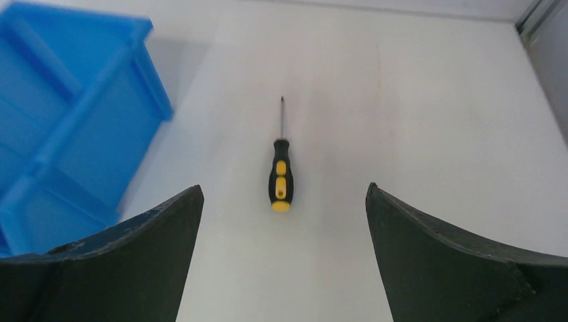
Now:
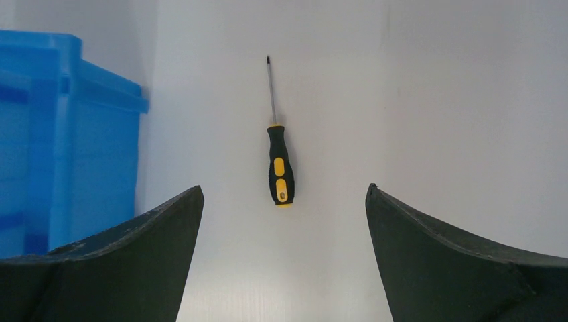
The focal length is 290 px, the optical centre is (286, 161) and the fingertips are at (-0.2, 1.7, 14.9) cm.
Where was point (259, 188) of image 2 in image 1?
[258, 191]
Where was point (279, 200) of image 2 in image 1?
[277, 196]
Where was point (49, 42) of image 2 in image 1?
[130, 22]
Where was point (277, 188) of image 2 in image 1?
[276, 186]
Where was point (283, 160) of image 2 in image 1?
[285, 164]
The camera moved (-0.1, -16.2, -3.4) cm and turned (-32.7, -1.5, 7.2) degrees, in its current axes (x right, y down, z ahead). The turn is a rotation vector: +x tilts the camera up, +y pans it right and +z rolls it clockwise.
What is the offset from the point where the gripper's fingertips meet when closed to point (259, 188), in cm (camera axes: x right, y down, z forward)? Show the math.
Same point in image 1: (258, 191)
Lens distortion: small
Corrected for the turn = (258, 191) rotated by (32.7, 1.5, -7.2) degrees = (256, 19)
Parallax in y = 19 − 188 = -169 px
Pixels from centre = 19 − 161 = -142 px
Depth = (focal length × move down − pixels from centre × move ahead) / parallax = (290 × (-16.2) − (-142) × (-3.4)) / (-169) = (-4698 − 482.8) / (-169) = -5180.8 / (-169) = 30.7 cm
Right of the camera = (x − centre x) × depth / focal length = (259 − 286) × 30.7 / 290 = -2.9 cm
Down from the camera = (y − centre y) × depth / focal length = (188 − 161) × 30.7 / 290 = 2.9 cm
Offset = (right, down, depth) − fingertips = (-2.9, 2.9, 30.7) − (-0.2, 1.7, 14.9) = (-2.7, 1.2, 15.8) cm
Would closing now pinch that exact spot? no
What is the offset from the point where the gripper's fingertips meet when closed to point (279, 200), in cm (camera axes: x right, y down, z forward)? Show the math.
Same point in image 1: (277, 196)
Lens distortion: small
Corrected for the turn = (277, 196) rotated by (32.7, 1.5, -7.2) degrees = (278, 22)
Parallax in y = 22 − 200 = -178 px
Pixels from centre = 22 − 161 = -139 px
Depth = (focal length × move down − pixels from centre × move ahead) / parallax = (290 × (-16.2) − (-139) × (-3.4)) / (-178) = (-4698 − 472.6) / (-178) = -5170.6 / (-178) = 29.0 cm
Right of the camera = (x − centre x) × depth / focal length = (279 − 286) × 29.0 / 290 = -0.7 cm
Down from the camera = (y − centre y) × depth / focal length = (200 − 161) × 29.0 / 290 = 3.9 cm
Offset = (right, down, depth) − fingertips = (-0.7, 3.9, 29.0) − (-0.2, 1.7, 14.9) = (-0.5, 2.2, 14.1) cm
Would closing now pinch that exact spot? no
